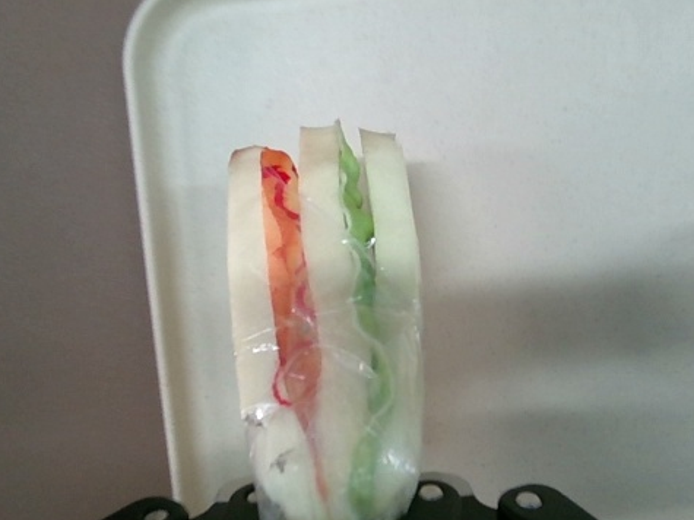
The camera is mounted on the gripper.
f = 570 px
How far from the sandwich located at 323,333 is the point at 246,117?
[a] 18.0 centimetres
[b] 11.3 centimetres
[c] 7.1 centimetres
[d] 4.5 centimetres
b
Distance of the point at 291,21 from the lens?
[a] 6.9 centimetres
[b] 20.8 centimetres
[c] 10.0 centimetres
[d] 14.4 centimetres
b
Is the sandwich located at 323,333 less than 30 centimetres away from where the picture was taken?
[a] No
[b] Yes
b
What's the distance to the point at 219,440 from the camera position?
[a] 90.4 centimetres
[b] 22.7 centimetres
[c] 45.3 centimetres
b
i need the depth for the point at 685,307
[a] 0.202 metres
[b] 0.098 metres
a
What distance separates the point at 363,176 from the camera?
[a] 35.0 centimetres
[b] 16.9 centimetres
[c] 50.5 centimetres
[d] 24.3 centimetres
b
